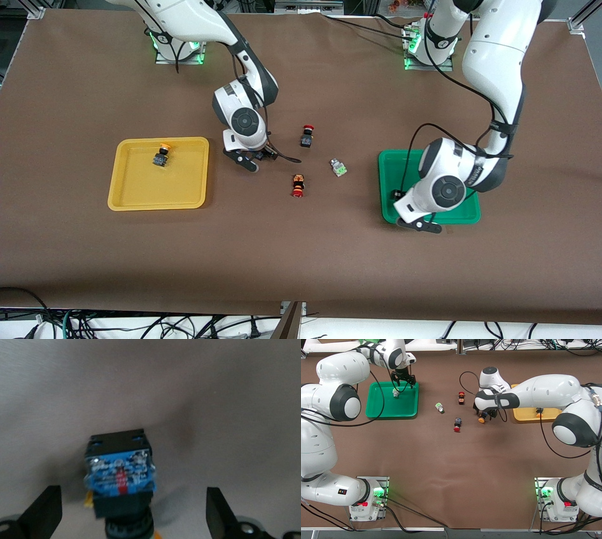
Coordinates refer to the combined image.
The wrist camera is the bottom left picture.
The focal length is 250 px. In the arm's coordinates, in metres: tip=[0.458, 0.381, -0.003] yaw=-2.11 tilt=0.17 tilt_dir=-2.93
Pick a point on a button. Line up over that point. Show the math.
Button: at (121, 487)
Spot straight below the gripper: (136, 493)
Offset right in the image ~ -0.009 m
Offset up in the image ~ 0.024 m
Image right, in the arm's axes = (cos(yaw), sin(yaw)) = (cos(-2.11), sin(-2.11)) = (-0.513, -0.858)
Image up, in the arm's axes = (-sin(yaw), cos(yaw)) = (0.858, -0.513)
Move = offset right * image right + offset up * image up = -0.009 * (-0.513, -0.858) + 0.024 * (0.858, -0.513) = (0.025, -0.005) m
New position = tip + move = (0.458, 0.381) + (0.025, -0.005) = (0.483, 0.376) m
Length of the move = sqrt(0.025**2 + (-0.005)**2) = 0.025 m
Lined up to begin with (within 0.02 m)? 0.025 >= 0.02, so no
